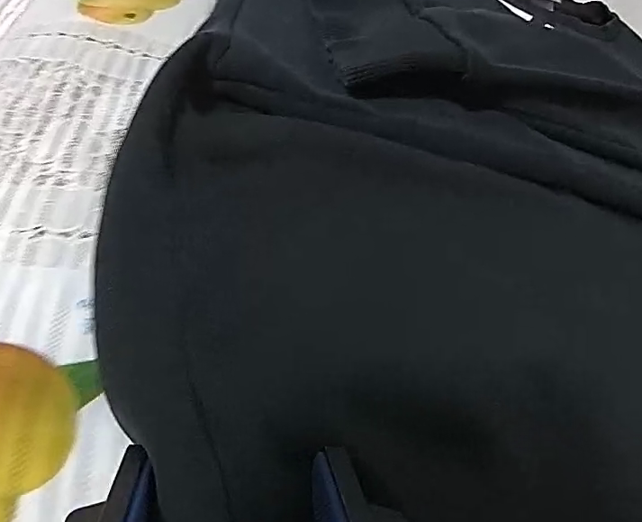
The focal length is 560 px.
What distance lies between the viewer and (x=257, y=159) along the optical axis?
0.622 ft

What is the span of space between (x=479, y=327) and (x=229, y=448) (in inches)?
3.27

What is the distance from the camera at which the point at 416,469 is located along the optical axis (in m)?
0.130

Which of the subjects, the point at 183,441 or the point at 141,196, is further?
the point at 141,196

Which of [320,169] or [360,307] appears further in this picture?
[320,169]

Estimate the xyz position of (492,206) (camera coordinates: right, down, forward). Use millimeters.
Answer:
(65, -22, 205)

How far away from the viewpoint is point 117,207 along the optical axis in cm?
15.3

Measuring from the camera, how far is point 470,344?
156 mm

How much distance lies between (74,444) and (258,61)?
16.4 centimetres

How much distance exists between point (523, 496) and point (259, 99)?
0.167 meters

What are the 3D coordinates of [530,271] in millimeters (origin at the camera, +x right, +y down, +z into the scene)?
(74, 2, 186)

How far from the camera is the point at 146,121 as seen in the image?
177 mm

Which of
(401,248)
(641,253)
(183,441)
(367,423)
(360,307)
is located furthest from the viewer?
(641,253)

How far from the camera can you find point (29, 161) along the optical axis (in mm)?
176

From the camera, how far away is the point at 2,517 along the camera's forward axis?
101 mm

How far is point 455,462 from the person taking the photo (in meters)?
0.134

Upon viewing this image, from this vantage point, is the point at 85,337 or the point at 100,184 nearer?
the point at 85,337

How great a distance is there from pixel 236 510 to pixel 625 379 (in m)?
0.135

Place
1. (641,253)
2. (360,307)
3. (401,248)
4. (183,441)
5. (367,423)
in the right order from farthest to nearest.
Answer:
(641,253) > (401,248) > (360,307) > (367,423) > (183,441)

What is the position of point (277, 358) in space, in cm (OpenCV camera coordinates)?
(-1.1, 2.4, 13.9)

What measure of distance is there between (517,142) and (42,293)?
0.664 ft

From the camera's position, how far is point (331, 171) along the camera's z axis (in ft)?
0.634

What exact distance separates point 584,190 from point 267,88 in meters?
0.148
